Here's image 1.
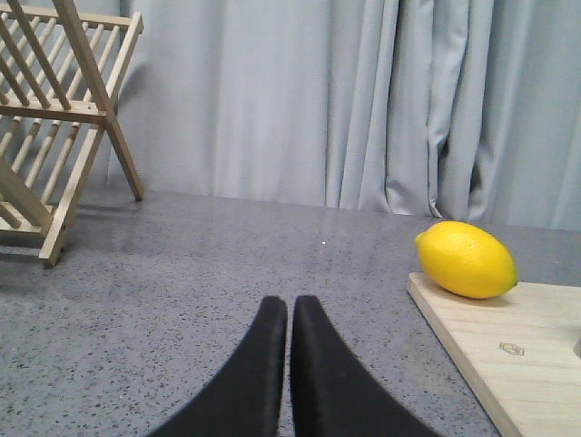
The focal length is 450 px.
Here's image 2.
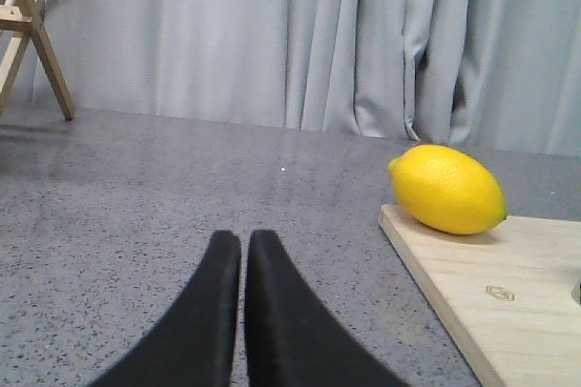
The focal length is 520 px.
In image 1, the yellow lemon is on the right.
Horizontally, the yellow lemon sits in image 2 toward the right.
